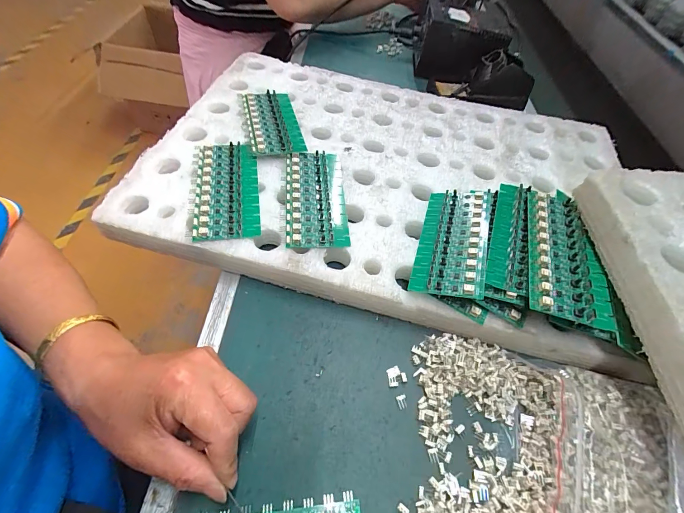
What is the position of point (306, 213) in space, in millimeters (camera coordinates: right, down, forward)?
(-36, -43, 340)

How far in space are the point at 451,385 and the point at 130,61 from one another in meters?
1.613

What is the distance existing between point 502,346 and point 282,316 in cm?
20.5

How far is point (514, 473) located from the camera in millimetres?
253

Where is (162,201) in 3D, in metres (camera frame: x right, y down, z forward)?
(-0.182, -0.055, 0.341)

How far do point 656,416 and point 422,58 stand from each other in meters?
0.581

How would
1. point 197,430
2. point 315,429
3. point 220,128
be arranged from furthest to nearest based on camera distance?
point 220,128, point 315,429, point 197,430

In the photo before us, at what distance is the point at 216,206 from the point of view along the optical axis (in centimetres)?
33.5

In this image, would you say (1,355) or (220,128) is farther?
(220,128)

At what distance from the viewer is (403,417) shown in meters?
0.273

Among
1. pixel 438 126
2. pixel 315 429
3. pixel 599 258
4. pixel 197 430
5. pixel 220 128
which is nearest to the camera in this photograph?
pixel 197 430

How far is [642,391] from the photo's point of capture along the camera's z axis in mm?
277

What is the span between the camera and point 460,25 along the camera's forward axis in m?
0.543

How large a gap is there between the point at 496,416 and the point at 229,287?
263 millimetres

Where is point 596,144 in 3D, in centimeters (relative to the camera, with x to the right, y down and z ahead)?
(34.8, -15.4, 45.9)

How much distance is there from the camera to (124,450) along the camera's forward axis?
7.92 inches

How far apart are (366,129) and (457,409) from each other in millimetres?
347

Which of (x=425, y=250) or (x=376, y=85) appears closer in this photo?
(x=425, y=250)

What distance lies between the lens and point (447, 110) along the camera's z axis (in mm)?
491

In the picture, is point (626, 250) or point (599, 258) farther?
point (599, 258)

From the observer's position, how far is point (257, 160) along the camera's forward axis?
1.255ft

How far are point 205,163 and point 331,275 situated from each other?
19.2 centimetres

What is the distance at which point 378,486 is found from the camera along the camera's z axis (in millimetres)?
244
